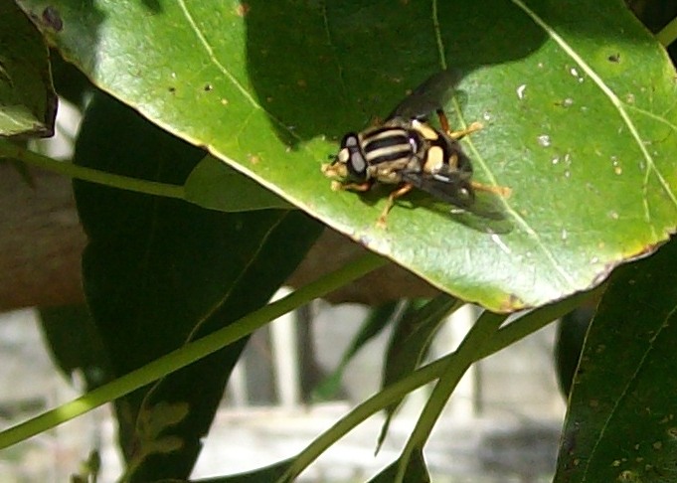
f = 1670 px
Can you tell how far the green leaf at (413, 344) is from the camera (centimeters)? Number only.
18.2
